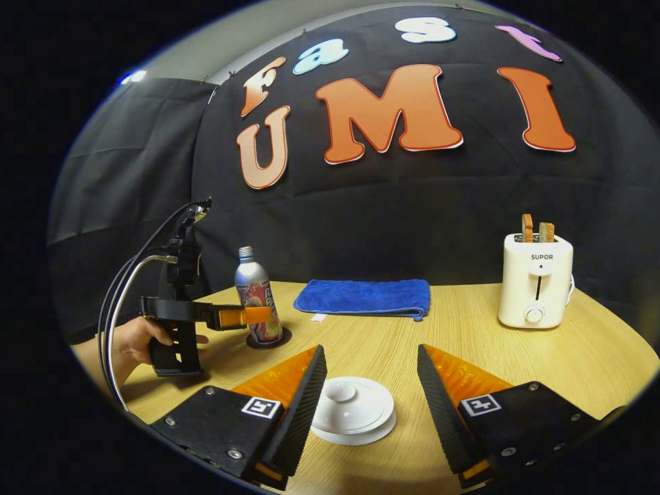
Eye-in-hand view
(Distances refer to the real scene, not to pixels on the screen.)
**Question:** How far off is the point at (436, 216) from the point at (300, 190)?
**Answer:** 38.4 cm

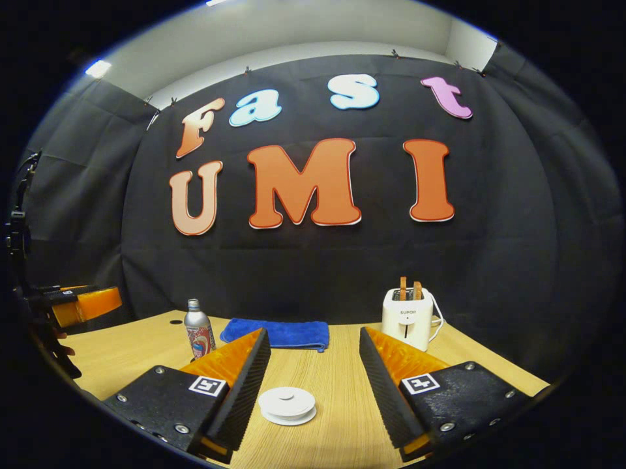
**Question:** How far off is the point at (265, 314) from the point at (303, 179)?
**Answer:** 51.7 cm

